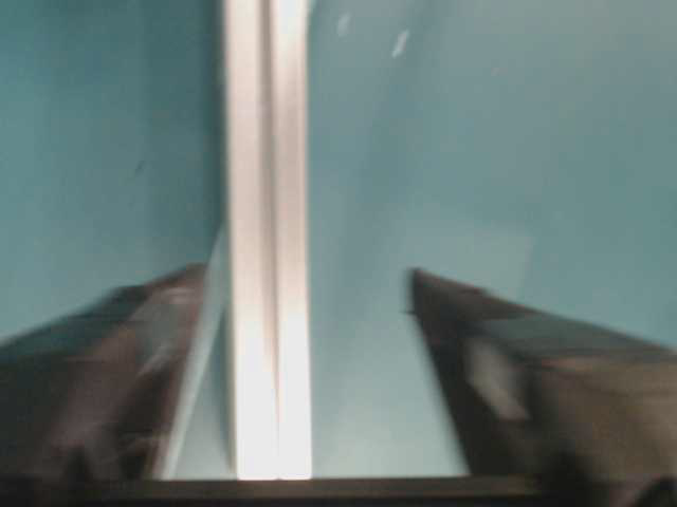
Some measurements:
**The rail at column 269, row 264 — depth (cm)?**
Approximately 31.1 centimeters.

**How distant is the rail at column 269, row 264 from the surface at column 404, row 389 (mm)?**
It's about 97 millimeters.

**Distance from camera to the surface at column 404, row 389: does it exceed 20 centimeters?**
Yes.

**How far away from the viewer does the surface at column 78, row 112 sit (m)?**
Depth: 0.297 meters.

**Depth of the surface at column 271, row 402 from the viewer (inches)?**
The camera is 12.6 inches from the surface at column 271, row 402.

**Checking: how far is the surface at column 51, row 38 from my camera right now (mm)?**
It's about 290 millimeters away.

